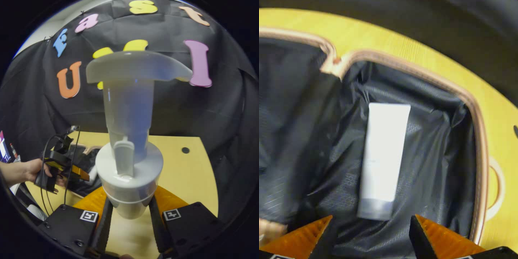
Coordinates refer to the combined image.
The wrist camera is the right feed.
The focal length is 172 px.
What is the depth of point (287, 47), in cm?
16.0
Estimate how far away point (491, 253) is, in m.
0.06
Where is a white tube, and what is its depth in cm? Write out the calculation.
Location: (383, 160)
Edge pixels: (362, 159), (401, 163)
Apparent size = sqrt((401 - 362)^2 + (163 - 159)^2) = 39 px
Physical size: about 4.8 cm
Distance = focal length * physical size / apparent size = 172 * 4.8 / 39 = 21.2 cm
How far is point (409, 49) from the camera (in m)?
0.34
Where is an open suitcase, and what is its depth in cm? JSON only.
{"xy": [478, 167], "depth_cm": 21.5}
